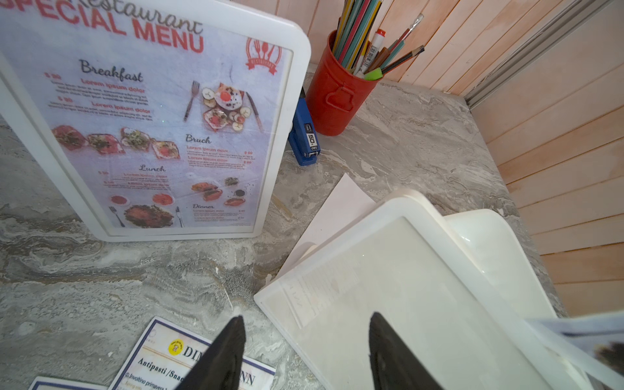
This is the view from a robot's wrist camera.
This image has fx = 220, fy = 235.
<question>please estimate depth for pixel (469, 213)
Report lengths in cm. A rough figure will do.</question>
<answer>Its depth is about 33 cm.</answer>
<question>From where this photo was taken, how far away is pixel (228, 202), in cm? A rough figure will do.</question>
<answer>22 cm from the camera.</answer>
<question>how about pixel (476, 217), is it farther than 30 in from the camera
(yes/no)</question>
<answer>no</answer>
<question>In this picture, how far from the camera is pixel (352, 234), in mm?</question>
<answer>It's 121 mm away.</answer>
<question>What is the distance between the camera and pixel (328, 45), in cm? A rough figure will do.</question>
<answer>That's 29 cm.</answer>
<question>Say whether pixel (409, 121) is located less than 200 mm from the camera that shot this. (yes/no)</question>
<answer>no</answer>
